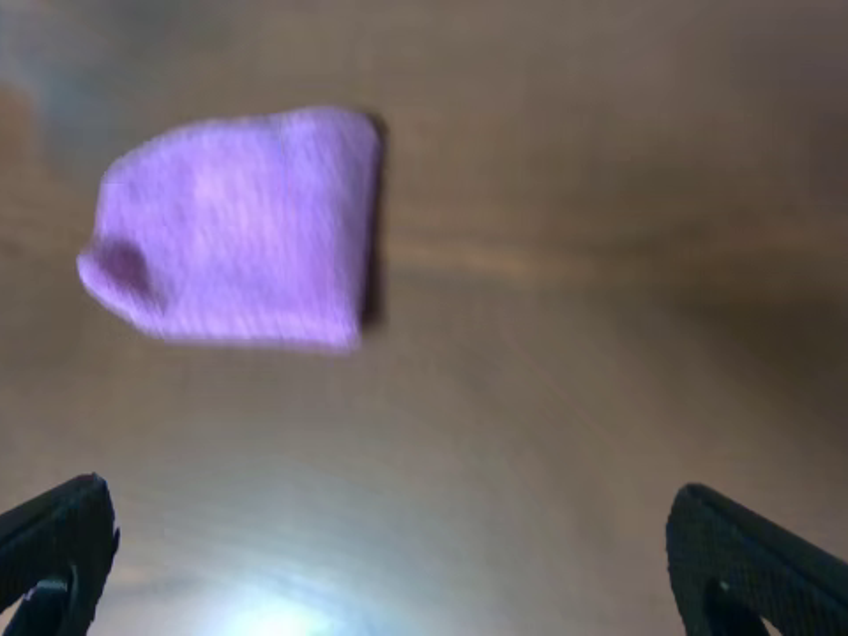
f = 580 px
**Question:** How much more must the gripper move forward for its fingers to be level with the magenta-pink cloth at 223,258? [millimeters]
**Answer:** About 228 mm

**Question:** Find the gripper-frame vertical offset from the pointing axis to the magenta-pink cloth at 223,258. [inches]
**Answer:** Down 1.2 in

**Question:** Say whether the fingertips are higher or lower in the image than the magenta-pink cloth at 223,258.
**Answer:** Lower

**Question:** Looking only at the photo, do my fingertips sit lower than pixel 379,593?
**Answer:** No

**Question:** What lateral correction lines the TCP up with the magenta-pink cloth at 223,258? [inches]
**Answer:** Left 3.6 in

